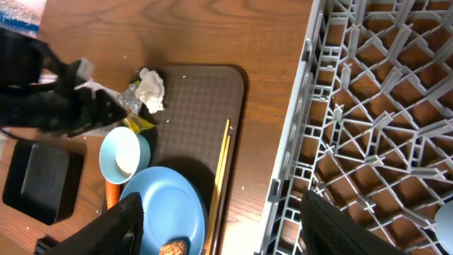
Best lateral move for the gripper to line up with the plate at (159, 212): left.
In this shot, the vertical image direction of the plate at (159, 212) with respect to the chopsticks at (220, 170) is down.
